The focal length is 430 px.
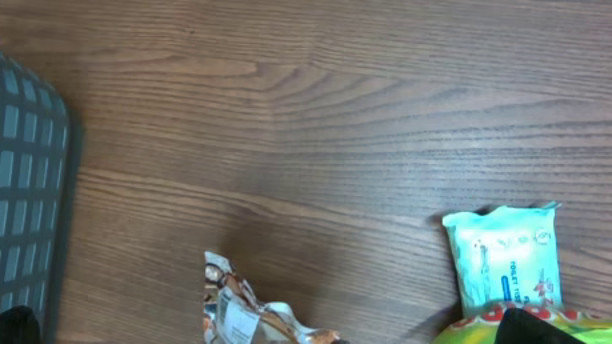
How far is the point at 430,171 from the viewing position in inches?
15.10

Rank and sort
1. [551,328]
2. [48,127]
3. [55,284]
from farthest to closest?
[55,284] → [48,127] → [551,328]

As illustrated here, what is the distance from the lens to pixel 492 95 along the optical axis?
385 mm

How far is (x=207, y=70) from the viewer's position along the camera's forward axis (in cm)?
40.5

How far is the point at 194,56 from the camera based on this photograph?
0.407 meters

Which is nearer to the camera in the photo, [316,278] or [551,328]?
[551,328]

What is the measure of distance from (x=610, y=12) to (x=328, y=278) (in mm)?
321

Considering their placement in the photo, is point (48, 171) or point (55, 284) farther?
point (55, 284)

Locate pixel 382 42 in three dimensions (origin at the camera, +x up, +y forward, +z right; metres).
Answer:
(0.115, 0.395, 0.066)

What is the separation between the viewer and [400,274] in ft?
1.243

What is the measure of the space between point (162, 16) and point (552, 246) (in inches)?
15.43

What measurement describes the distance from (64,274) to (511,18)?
18.61 inches

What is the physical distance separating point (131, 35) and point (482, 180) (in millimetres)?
351

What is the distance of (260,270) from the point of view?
38.8 centimetres

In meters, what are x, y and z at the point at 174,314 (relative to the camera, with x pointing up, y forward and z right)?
(-0.133, 0.391, -0.124)

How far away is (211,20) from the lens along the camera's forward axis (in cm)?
40.9

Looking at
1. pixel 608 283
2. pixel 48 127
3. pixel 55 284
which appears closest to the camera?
pixel 48 127

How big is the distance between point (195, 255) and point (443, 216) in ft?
0.729

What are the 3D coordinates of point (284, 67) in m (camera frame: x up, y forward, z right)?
(0.096, 0.400, -0.021)

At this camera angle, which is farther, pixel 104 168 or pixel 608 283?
pixel 104 168

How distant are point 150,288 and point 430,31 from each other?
0.345m

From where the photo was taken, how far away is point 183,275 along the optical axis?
393 millimetres

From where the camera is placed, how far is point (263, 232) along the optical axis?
39.0 centimetres
